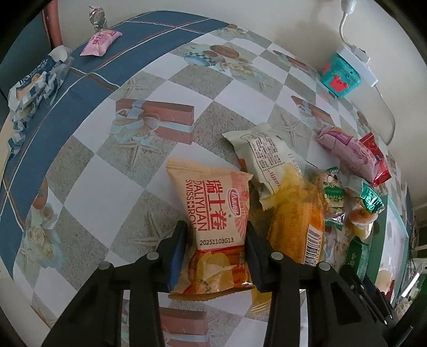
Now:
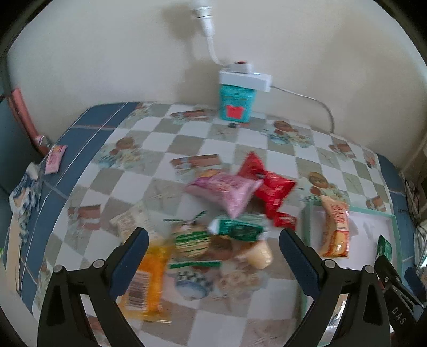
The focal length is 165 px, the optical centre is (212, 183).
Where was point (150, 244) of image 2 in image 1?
[297, 189]
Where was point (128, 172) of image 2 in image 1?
[239, 82]
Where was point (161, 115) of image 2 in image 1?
[264, 46]
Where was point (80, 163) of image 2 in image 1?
[148, 51]
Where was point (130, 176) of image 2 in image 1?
[243, 87]
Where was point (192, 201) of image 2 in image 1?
[319, 150]
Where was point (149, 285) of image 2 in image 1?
[321, 247]
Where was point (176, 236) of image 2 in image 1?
[324, 186]
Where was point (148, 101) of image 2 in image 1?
[241, 27]
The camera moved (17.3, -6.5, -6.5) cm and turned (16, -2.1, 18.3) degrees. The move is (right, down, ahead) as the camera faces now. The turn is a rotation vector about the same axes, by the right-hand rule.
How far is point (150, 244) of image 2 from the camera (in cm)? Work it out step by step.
Same point in image 1: (297, 189)
Lens distortion: too large to triangulate
Depth by eye ≈ 20.0 cm
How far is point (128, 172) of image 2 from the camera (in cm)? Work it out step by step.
Same point in image 1: (239, 82)
Lens distortion: too large to triangulate
Depth by eye ≈ 29.1 cm
